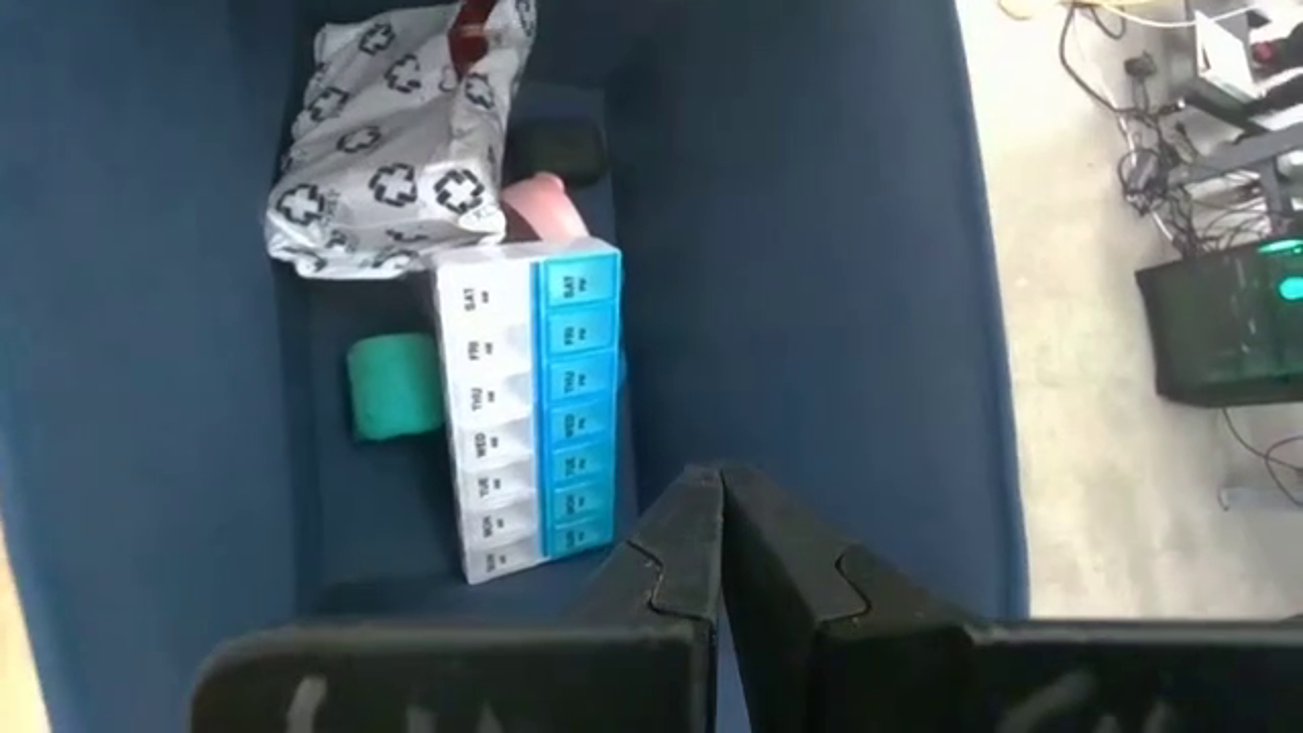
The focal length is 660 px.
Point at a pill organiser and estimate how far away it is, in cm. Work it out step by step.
Location: (534, 408)
Edges: (448, 418), (620, 402)
Apparent span = sqrt((620 - 448)**2 + (418 - 402)**2) = 173 px
Physical span ~ 9.1 cm
Distance from the camera = focal length * physical span / apparent span = 660 * 9.1 / 173 = 34.7 cm
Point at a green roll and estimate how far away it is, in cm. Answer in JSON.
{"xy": [391, 387], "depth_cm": 34.5}
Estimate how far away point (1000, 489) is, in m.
0.25
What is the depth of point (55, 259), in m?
0.15
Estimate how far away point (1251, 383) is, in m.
2.11
